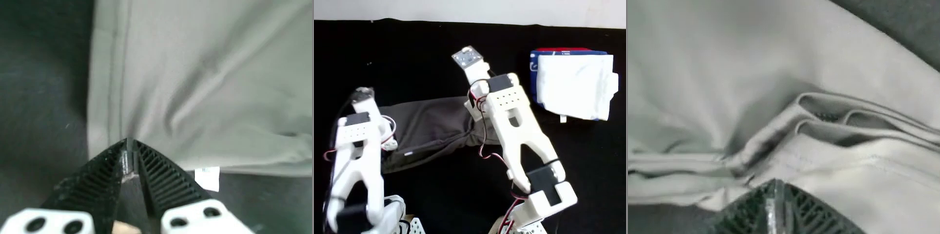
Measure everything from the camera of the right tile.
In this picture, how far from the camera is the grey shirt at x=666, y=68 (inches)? 7.4 in.
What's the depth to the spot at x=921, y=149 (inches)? 7.8 in.
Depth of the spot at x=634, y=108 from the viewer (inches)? 6.6 in.
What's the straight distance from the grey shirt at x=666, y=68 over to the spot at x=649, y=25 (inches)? 1.3 in.
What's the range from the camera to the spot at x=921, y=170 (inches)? 7.3 in.
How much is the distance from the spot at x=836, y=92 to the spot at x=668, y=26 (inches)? 3.9 in.
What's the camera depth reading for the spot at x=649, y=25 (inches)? 8.0 in.
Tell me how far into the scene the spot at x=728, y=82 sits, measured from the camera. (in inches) 8.1 in.
